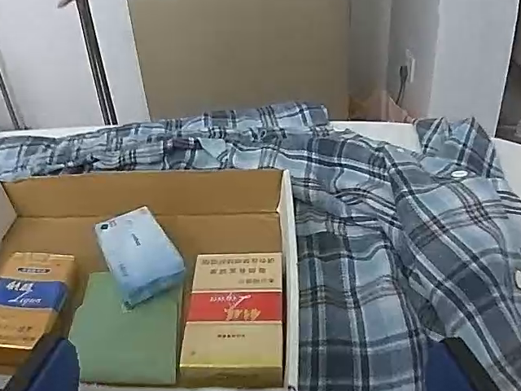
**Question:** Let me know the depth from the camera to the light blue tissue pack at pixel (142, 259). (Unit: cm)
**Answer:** 31.6 cm

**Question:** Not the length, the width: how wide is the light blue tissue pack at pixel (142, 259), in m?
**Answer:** 0.045 m

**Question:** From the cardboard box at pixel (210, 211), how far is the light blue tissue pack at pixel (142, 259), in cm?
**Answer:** 9.0 cm

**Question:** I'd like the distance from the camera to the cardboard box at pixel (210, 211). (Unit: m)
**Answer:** 0.392 m

